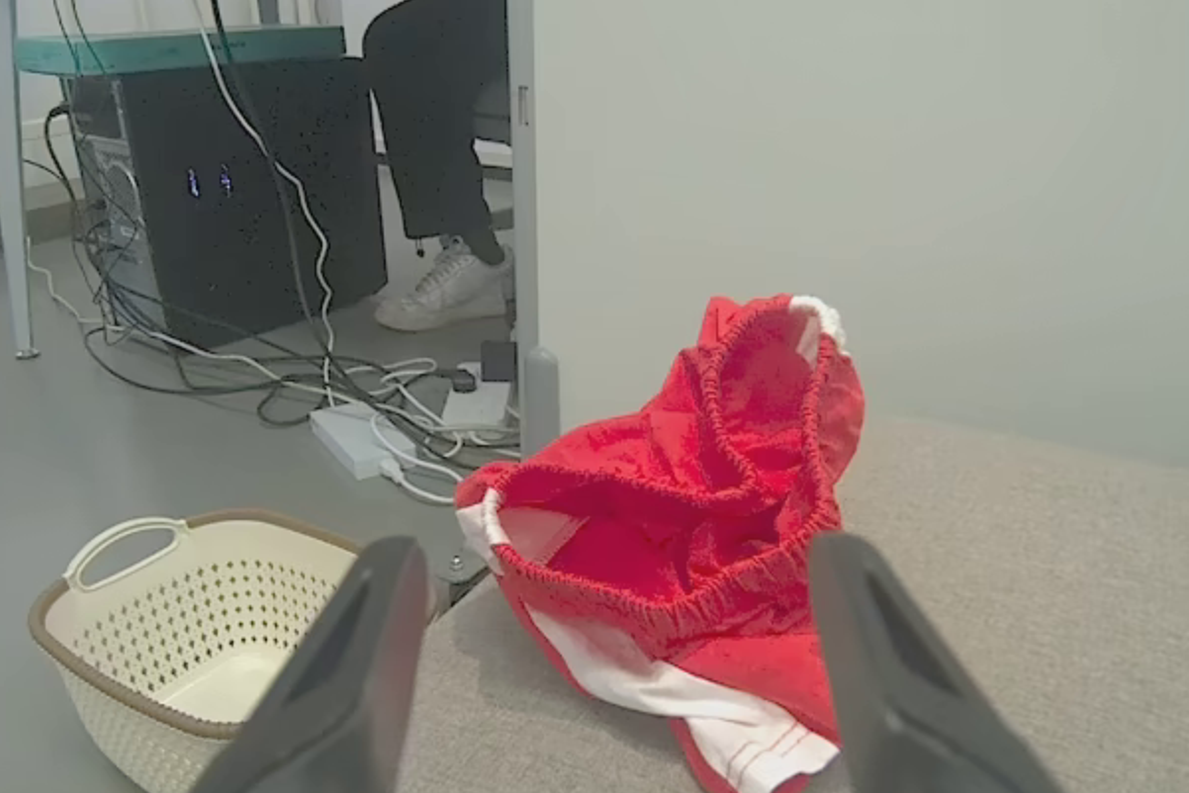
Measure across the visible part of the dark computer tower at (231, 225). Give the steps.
Actual size ≈ 44.9 cm
Opposite edges: (215, 80), (245, 337)
Size in pixels = √((245 − 215)² + (337 − 80)²) = 259 px
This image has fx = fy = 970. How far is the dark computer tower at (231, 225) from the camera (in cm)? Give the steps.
Distance = focal length × actual size / size in pixels = 970 × 44.9 / 259 = 168.2 cm
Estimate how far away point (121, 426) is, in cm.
148.4
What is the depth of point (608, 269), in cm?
98.2
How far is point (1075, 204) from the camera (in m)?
0.763
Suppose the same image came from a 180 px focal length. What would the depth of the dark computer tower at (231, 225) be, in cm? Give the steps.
Distance = focal length × actual size / size in pixels = 180 × 44.9 / 259 = 31.2 cm
